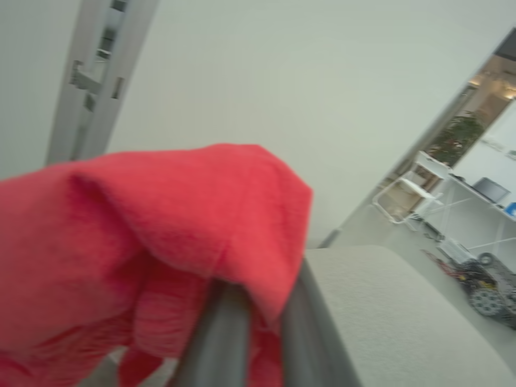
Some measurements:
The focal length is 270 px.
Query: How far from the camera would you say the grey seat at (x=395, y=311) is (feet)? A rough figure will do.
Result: ~2 ft.
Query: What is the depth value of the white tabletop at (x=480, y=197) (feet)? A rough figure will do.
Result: ~10 ft.
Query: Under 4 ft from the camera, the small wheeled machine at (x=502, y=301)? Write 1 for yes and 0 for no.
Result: 0
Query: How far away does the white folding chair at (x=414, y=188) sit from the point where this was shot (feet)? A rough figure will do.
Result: ~9 ft.
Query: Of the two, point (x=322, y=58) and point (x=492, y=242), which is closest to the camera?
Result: Point (x=322, y=58).
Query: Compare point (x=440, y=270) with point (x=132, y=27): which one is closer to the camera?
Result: Point (x=132, y=27).
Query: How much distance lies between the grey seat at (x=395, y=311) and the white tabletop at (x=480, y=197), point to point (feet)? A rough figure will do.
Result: ~11 ft.
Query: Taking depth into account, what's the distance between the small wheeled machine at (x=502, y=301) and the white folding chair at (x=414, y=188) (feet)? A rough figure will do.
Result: ~4 ft.
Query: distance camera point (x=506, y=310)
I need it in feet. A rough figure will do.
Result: ~7 ft.
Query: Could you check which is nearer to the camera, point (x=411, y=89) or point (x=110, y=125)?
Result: Point (x=110, y=125).
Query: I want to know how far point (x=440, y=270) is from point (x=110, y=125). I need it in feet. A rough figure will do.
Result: ~10 ft.
